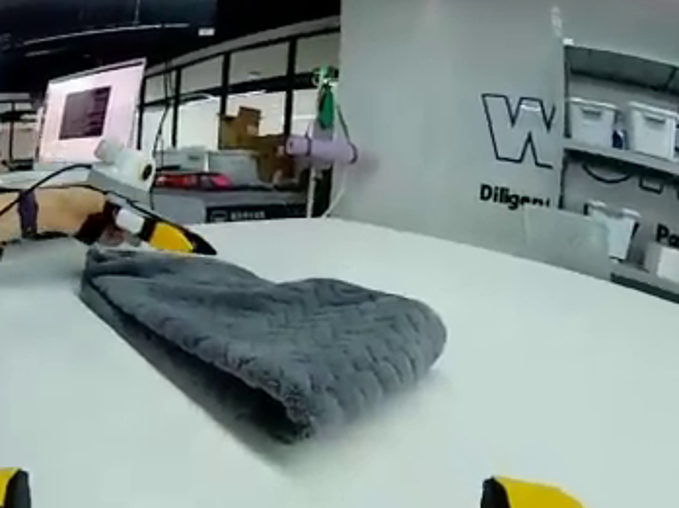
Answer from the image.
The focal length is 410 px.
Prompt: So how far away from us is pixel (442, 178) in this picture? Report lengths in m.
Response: Around 2.664 m.

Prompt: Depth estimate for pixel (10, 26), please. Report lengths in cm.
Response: Roughly 58.1 cm.

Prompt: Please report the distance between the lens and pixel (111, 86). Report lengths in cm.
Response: About 70.4 cm.

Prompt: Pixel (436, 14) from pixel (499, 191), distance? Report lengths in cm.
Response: About 133.0 cm apart.

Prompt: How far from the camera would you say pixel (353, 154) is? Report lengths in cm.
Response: I'd say 269.8 cm.

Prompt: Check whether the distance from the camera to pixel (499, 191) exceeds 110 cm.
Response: Yes

